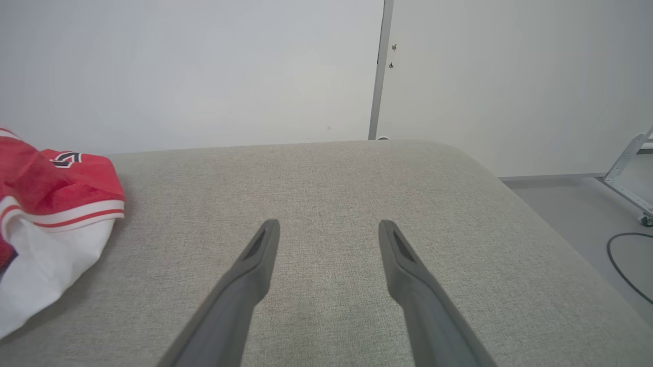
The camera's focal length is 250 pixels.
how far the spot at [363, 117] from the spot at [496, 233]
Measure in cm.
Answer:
40.8 centimetres
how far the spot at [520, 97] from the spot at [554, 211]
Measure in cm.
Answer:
43.4 centimetres
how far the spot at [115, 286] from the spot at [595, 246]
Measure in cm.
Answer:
108.7 centimetres
